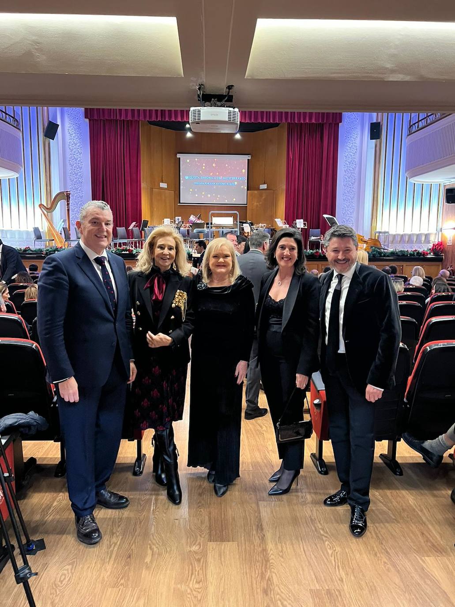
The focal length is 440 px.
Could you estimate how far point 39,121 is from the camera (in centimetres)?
1352

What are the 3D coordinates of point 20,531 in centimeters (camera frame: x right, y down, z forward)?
(-105, 116, 223)

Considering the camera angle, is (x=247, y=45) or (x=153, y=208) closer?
(x=247, y=45)

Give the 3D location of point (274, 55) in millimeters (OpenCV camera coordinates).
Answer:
(373, -1955, 3459)

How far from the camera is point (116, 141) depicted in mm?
15836

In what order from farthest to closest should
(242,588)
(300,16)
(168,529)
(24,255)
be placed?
(24,255), (300,16), (168,529), (242,588)

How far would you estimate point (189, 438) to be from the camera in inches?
105

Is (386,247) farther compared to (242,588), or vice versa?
(386,247)

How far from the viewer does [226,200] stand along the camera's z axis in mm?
17484

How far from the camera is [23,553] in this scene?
1.61 m

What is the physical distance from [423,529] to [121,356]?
1.80 metres

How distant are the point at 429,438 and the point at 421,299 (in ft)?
8.82

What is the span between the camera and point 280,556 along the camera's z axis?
6.84 feet

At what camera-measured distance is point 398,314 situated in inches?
85.1

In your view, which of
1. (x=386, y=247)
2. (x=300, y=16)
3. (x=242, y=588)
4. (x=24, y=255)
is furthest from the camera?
(x=386, y=247)

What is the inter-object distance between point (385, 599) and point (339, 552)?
31 centimetres

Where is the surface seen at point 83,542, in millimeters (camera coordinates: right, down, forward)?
(-709, 1178, 2162)

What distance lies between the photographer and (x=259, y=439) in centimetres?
334

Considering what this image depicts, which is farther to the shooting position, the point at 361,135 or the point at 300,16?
the point at 361,135

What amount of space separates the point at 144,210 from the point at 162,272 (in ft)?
48.0

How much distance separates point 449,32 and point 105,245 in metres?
3.08

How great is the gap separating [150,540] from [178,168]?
16699 mm

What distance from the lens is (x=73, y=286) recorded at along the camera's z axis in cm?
209
